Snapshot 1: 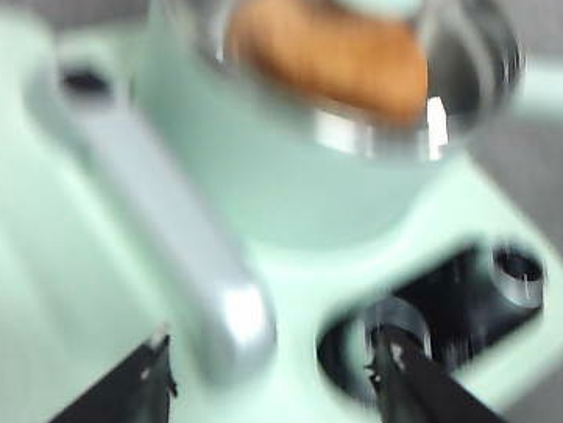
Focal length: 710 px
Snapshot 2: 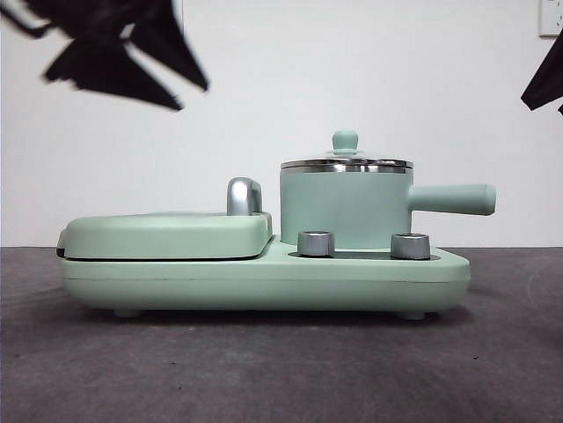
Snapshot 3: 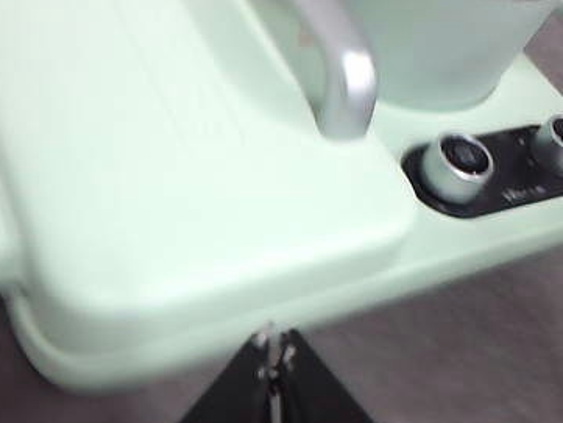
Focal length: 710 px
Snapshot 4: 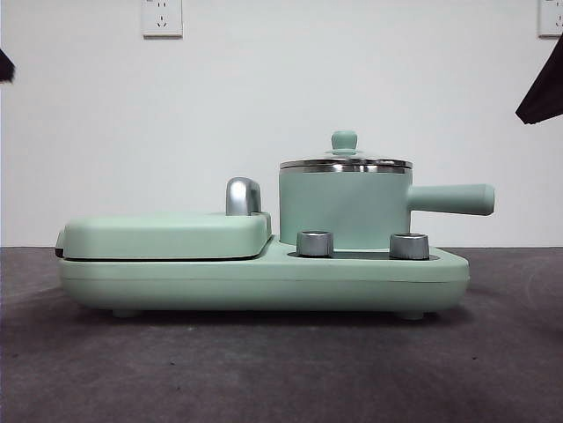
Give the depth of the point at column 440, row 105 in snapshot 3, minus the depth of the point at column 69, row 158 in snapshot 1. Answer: 13.2 cm.
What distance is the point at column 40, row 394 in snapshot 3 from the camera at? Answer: 29.9 cm.
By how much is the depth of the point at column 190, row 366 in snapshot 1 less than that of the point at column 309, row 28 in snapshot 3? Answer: 7.3 cm.
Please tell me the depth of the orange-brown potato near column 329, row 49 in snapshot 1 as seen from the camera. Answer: 28.7 cm.
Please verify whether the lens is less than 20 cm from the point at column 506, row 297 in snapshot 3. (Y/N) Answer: N.
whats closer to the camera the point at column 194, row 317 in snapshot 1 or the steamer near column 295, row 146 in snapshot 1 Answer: The point at column 194, row 317 in snapshot 1.
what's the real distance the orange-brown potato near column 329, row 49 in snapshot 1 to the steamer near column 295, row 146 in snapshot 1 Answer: 5.6 cm.
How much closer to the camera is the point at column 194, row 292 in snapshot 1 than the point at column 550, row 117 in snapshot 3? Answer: 18.8 cm.
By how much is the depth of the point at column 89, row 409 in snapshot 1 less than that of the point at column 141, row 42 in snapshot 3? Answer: 22.7 cm.
